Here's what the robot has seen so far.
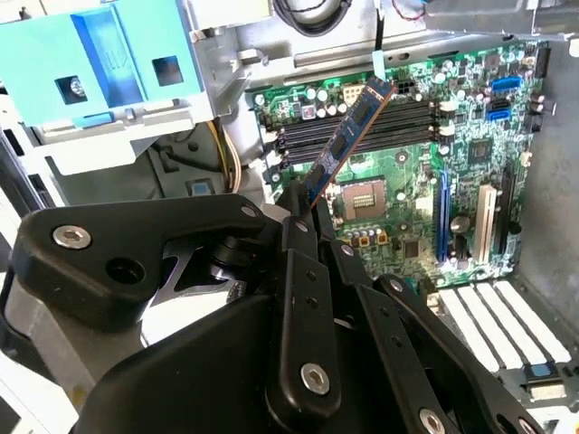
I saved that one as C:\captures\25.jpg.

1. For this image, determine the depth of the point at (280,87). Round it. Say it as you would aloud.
thirty centimetres
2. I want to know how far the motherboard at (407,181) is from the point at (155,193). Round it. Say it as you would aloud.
twenty-four centimetres
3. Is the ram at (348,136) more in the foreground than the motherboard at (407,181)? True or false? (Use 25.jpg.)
true
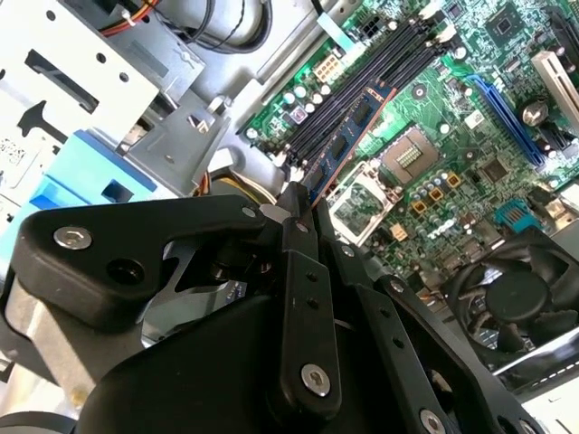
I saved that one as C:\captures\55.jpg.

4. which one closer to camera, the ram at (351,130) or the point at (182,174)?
the ram at (351,130)
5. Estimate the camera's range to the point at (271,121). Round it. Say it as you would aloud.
twenty-nine centimetres
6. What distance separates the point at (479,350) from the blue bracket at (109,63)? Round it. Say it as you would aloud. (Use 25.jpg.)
thirty-six centimetres
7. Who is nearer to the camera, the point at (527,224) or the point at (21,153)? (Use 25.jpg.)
the point at (21,153)
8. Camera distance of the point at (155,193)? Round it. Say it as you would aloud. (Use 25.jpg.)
thirty-four centimetres
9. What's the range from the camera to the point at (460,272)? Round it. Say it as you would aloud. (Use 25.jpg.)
forty centimetres
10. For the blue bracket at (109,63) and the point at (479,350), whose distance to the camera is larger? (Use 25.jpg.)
the point at (479,350)
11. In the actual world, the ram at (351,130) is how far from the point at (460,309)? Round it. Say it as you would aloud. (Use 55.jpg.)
twenty-one centimetres
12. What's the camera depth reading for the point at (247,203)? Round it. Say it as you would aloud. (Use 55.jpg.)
twelve centimetres
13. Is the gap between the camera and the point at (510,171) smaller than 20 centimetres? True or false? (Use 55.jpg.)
false
